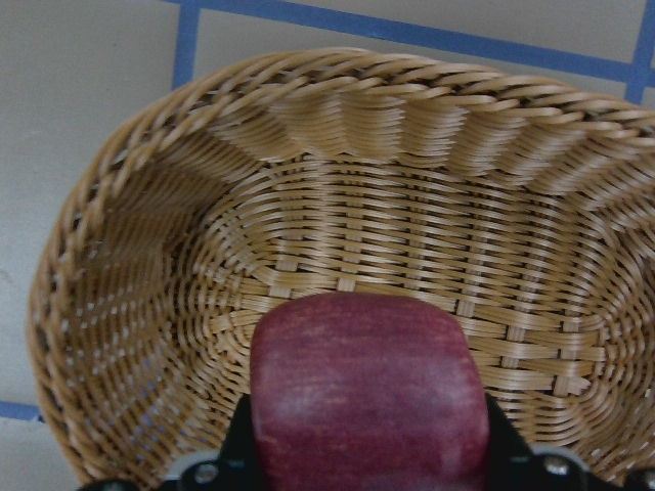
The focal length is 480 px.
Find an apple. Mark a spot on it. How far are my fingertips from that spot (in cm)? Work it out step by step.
Where the fingertips would meet: pixel (364, 416), depth ≈ 16.0 cm
Apple: pixel (366, 398), depth ≈ 14.3 cm
Ahead = object depth − fingertip depth = 14.3 − 16.0 = -1.7 cm
Right of the fingertips ≈ -0.1 cm
Down from the fingertips ≈ -1.2 cm
Distance = √(ahead² + right² + down²) = √((-1.7)² + (-0.1)² + (-1.2)²) = 2.1 cm
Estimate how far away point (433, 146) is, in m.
0.222
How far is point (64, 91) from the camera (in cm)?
24.6
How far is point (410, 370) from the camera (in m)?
0.147
